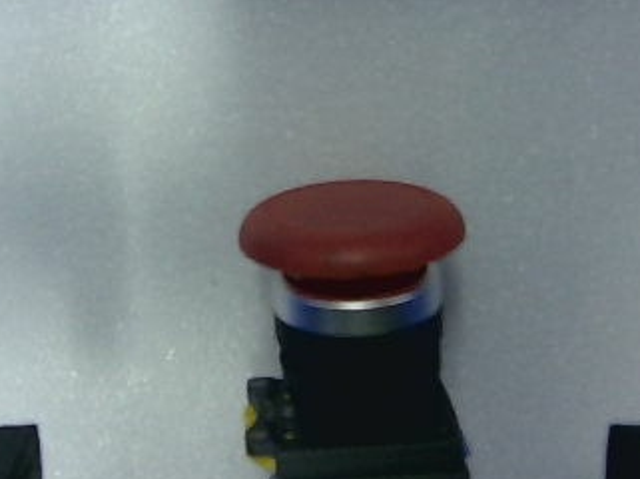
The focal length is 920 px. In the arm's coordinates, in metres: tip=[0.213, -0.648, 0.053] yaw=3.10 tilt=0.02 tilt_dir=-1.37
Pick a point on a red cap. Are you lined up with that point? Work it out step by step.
Red cap: pixel (345, 238)
Where the gripper would land: (332, 443)
Offset right in the image ≈ 0.001 m
Offset up in the image ≈ 0.039 m
Image right, in the arm's axes = (cos(yaw), sin(yaw)) = (cos(3.10), sin(3.10)) = (-0.999, 0.042)
Image up, in the arm's axes = (-sin(yaw), cos(yaw)) = (-0.042, -0.999)
Move = offset right × image right + offset up × image up = 0.001 × (-0.999, 0.042) + 0.039 × (-0.042, -0.999) = (-0.003, -0.039) m
Target = tip + move = (0.213, -0.648) + (-0.003, -0.039) = (0.210, -0.687) m
Distance to move = √((-0.003)² + (-0.039)²) = 0.039 m
Lined up (within 0.02 m)? 0.039 ≥ 0.02, so no
